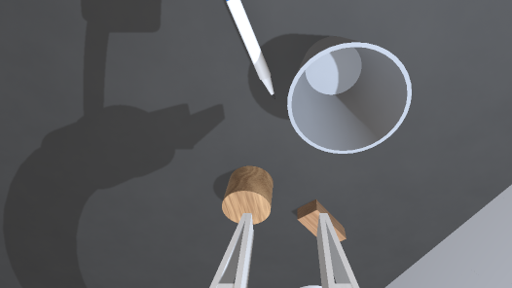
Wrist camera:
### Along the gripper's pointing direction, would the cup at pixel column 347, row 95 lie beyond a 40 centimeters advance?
no

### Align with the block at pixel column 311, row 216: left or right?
Easy: right.

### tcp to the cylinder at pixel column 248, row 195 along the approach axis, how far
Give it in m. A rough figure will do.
About 0.13 meters.

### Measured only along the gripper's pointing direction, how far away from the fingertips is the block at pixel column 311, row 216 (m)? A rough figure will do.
0.15 meters forward.

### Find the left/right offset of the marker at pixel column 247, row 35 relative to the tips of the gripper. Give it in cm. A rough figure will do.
From here, 4 centimeters left.

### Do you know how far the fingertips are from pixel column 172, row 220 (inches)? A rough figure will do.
My estimate: 13 inches.

